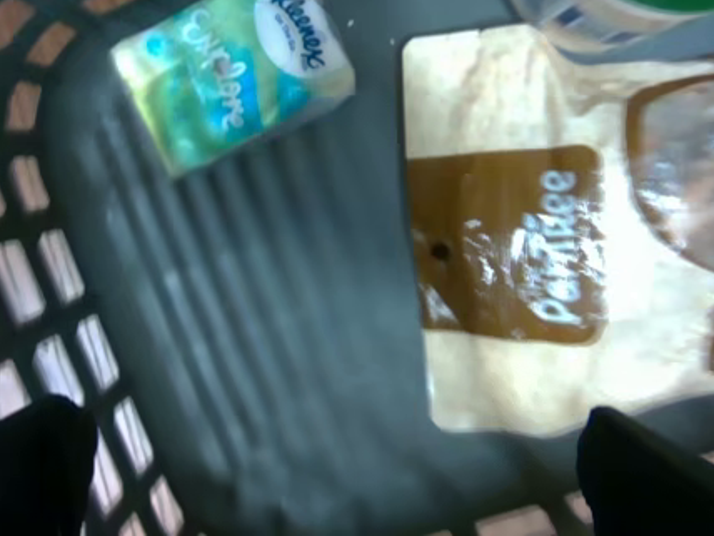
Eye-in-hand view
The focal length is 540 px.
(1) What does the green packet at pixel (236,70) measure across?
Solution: 4.9 cm
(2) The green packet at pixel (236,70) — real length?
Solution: 7.2 cm
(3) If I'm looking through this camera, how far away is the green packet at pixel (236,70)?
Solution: 18.2 cm
